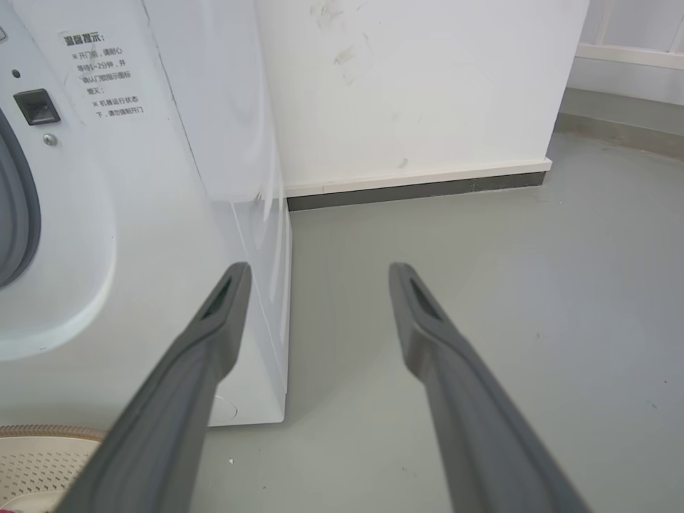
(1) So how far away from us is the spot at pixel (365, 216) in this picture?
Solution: 0.945 meters
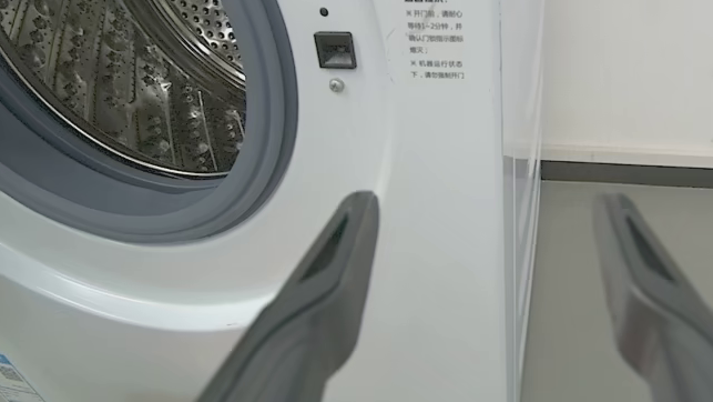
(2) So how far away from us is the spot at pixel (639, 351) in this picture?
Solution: 0.084 meters
